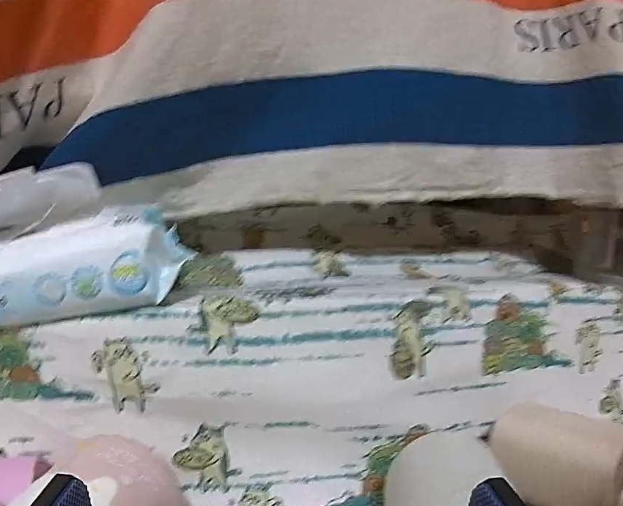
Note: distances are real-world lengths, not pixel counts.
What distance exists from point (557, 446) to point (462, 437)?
0.081m

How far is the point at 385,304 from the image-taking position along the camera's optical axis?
0.311m

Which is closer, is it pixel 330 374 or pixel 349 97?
pixel 330 374

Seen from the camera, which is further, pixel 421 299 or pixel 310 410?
pixel 421 299

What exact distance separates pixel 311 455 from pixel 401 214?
28.5cm

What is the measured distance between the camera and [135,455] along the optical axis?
219mm

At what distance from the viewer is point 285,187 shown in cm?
36.6

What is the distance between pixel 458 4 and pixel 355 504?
0.424m

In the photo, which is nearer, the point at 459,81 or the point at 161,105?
the point at 161,105

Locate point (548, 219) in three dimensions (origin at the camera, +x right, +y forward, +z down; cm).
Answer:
(31.6, 54.7, -5.9)

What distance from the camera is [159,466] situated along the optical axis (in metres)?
0.225

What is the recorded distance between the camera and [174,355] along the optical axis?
27.2 centimetres

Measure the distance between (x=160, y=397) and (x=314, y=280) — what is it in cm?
15.7

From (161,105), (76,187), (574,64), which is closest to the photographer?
(76,187)

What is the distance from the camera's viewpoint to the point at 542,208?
55.4 centimetres

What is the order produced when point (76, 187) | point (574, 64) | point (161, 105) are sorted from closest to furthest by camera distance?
point (76, 187) < point (161, 105) < point (574, 64)

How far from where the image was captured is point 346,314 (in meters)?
0.303

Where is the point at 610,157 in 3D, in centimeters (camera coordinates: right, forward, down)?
(26.2, 33.1, -9.8)

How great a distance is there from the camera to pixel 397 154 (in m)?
0.357

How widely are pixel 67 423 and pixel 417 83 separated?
14.57 inches

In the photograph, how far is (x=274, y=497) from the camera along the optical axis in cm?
28.7

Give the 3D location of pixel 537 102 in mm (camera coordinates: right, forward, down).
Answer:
(213, 376, -152)

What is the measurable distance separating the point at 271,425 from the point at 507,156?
0.310m
